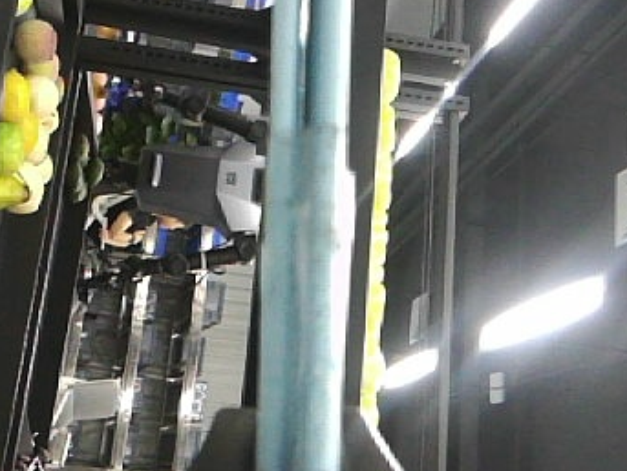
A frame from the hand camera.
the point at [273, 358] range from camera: 3.7 in.
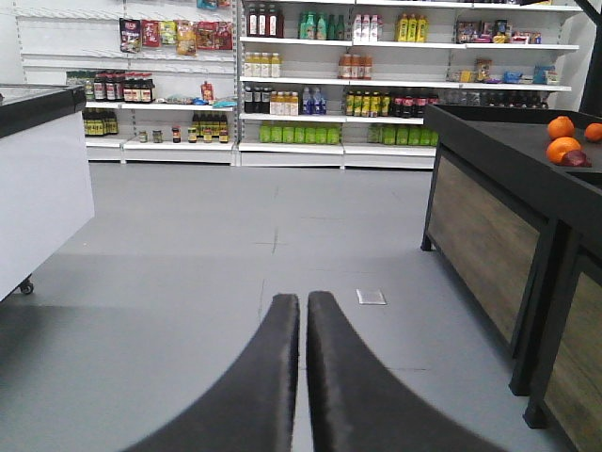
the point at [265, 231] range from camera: 106.7 in.
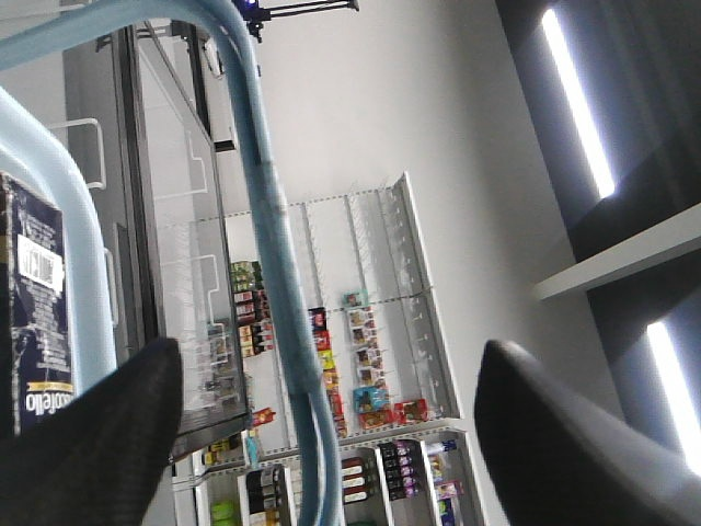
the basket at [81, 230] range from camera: 11.1 in.
